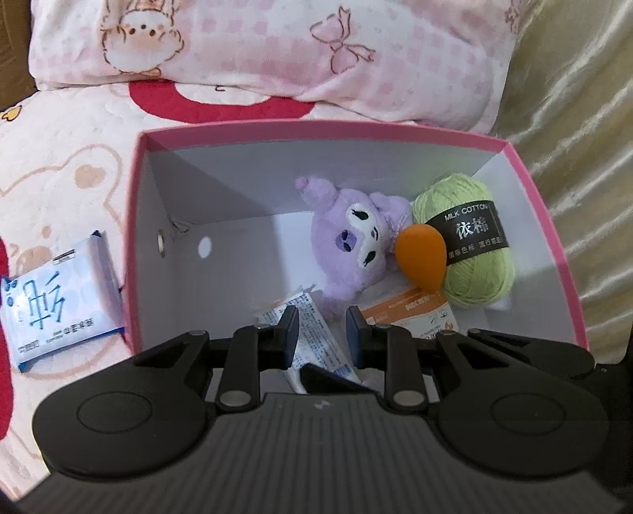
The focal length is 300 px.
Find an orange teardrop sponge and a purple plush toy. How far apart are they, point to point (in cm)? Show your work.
Orange teardrop sponge: pixel (421, 257), depth ≈ 20.6 cm
Purple plush toy: pixel (356, 241), depth ≈ 21.0 cm
Gap across the image ≈ 4.9 cm
Depth gap = 21.0 - 20.6 = 0.4 cm
Distance = sqrt(gap across the image^2 + depth gap^2) = sqrt(4.9^2 + 0.4^2) = 4.9 cm
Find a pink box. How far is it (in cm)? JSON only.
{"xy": [137, 237], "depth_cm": 11.1}
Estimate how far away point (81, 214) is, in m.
0.192
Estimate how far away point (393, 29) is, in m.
0.240
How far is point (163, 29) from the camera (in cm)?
20.9
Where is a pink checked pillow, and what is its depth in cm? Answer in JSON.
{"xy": [277, 51], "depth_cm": 25.1}
